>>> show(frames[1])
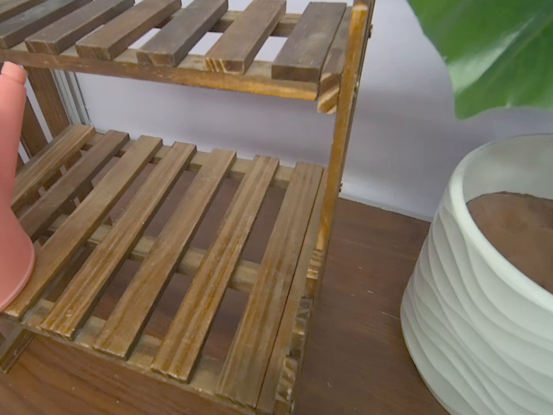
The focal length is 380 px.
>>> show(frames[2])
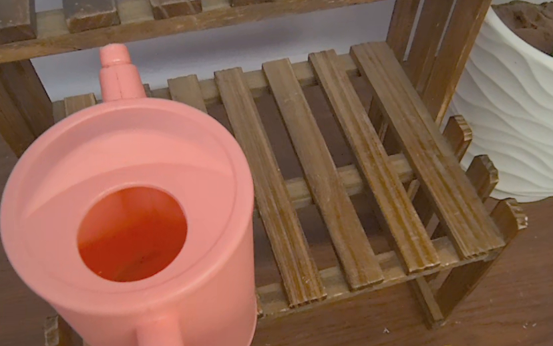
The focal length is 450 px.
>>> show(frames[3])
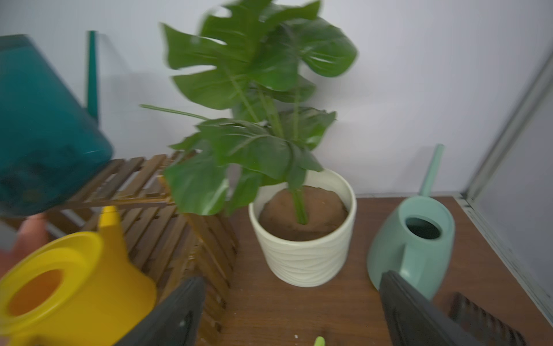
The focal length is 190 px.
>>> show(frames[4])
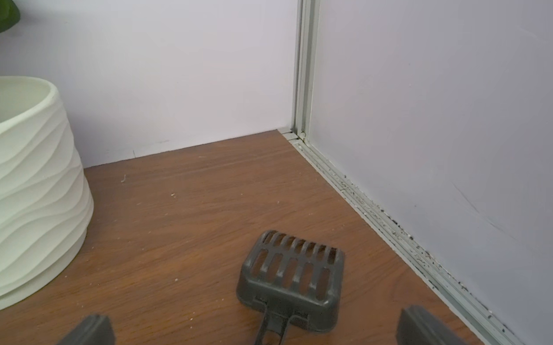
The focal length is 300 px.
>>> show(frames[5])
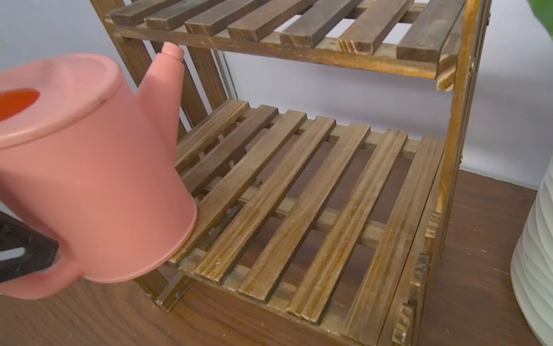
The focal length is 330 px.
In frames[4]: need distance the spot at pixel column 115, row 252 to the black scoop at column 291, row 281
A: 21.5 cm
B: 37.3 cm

A

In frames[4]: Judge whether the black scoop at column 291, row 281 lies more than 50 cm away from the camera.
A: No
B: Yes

A

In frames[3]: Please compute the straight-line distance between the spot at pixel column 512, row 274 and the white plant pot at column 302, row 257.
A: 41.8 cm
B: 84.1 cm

A

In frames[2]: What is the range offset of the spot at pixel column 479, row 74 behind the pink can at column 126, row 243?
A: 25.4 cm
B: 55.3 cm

A

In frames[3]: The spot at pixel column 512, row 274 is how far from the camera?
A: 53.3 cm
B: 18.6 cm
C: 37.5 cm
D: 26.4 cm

C

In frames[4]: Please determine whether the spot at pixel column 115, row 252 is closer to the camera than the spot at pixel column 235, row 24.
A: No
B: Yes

B

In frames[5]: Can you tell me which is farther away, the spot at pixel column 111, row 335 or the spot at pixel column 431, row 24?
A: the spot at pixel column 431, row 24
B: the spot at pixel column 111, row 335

B

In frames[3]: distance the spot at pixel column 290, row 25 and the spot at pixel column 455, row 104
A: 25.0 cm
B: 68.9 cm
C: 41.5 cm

C

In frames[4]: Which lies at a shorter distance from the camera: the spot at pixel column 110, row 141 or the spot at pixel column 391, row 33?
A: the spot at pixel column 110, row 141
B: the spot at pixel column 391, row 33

B

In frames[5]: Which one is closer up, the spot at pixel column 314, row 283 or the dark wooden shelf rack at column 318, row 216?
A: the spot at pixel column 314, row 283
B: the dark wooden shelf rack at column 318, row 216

A

